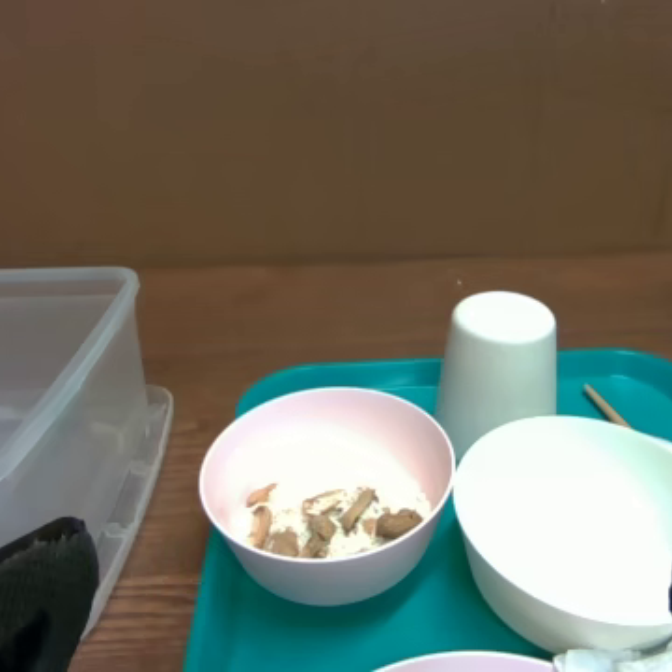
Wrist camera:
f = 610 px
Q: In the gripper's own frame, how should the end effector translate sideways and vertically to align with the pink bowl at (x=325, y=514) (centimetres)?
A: 2.8 cm left, 12.9 cm down
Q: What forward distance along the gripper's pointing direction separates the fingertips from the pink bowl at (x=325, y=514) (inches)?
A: 5.9 in
